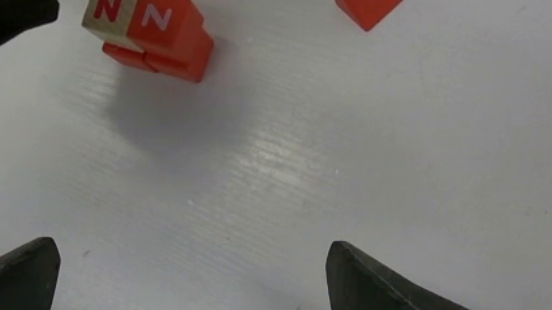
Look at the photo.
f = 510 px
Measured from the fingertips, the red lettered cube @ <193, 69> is 7 inches away.
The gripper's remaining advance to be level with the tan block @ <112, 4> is 7 inches.
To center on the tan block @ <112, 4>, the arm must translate left.
